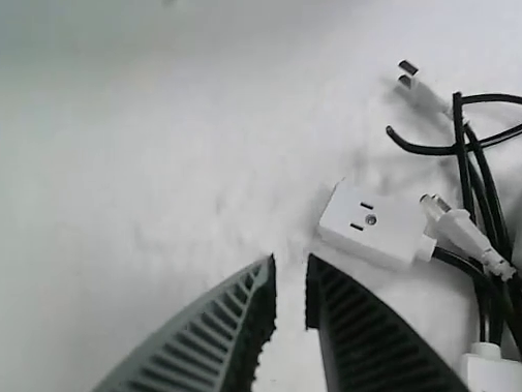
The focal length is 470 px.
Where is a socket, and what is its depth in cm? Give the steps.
Location: (370, 228)
Endpoints: (324, 212), (435, 241)
Size in pixels = sqrt((435 - 324)**2 + (241 - 212)**2) = 115 px
Physical size ~ 5.6 cm
Depth = focal length * physical size / size in pixels = 470 * 5.6 / 115 = 22.9 cm
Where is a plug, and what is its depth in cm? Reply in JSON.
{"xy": [448, 217], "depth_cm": 22.2}
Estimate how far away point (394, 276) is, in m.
0.233
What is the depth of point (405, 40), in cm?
30.5
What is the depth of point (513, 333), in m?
0.208
